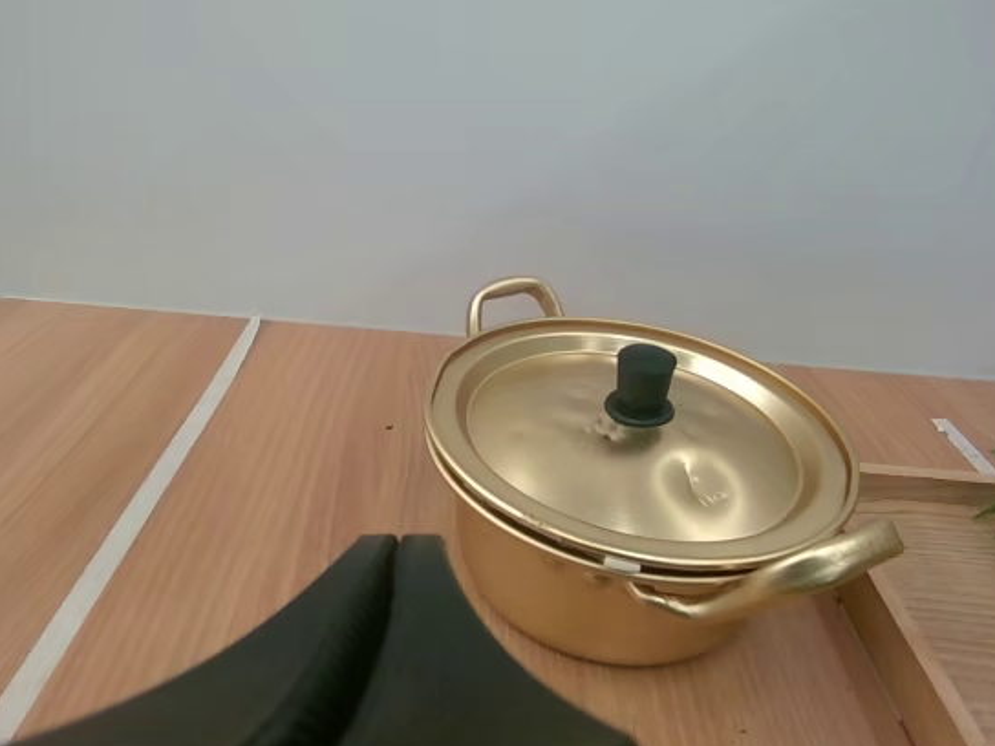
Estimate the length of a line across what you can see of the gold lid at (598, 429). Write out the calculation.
Actual size ~ 16.0 cm
Edge pixels: (440, 373), (845, 517)
Size in the image = sqrt((845 - 440)**2 + (517 - 373)**2) = 430 px
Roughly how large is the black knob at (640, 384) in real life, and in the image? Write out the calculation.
Actual size ~ 3.2 cm
Edge pixels: (639, 427), (642, 345)
Size in the image = sqrt((642 - 639)**2 + (427 - 345)**2) = 82 px
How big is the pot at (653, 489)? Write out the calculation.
Actual size ~ 15.0 cm
Edge pixels: (424, 420), (855, 576)
Size in the image = sqrt((855 - 424)**2 + (576 - 420)**2) = 458 px
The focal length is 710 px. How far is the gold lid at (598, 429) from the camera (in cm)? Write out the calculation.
Depth = focal length * actual size / size in the image = 710 * 16.0 / 430 = 26.4 cm
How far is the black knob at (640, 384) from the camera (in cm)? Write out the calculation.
Depth = focal length * actual size / size in the image = 710 * 3.2 / 82 = 27.7 cm
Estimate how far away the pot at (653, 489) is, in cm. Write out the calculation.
Depth = focal length * actual size / size in the image = 710 * 15.0 / 458 = 23.3 cm
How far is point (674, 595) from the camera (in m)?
0.227
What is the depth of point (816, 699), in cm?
26.6
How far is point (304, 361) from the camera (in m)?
0.452
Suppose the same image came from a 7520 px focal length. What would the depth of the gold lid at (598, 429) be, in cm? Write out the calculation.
Depth = focal length * actual size / size in the image = 7520 * 16.0 / 430 = 279.8 cm
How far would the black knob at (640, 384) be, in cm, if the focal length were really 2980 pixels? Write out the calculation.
Depth = focal length * actual size / size in the image = 2980 * 3.2 / 82 = 116.3 cm
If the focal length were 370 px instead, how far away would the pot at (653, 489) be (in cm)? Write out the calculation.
Depth = focal length * actual size / size in the image = 370 * 15.0 / 458 = 12.1 cm
